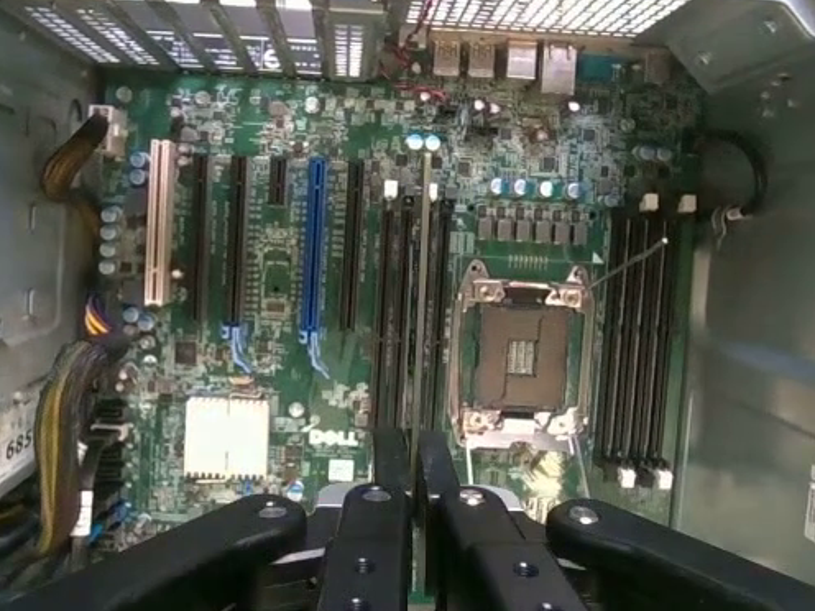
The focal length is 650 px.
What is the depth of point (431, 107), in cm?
34.7
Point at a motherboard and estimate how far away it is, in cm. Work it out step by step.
Position in the image: (334, 261)
Opposite edges: (92, 311), (603, 291)
Apparent span = √((603 - 92)² + (311 - 291)²) = 511 px
Physical span ≈ 27.0 cm
Depth = focal length × physical span / apparent span = 650 × 27.0 / 511 = 34.3 cm
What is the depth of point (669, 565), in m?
0.089
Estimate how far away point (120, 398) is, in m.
0.353
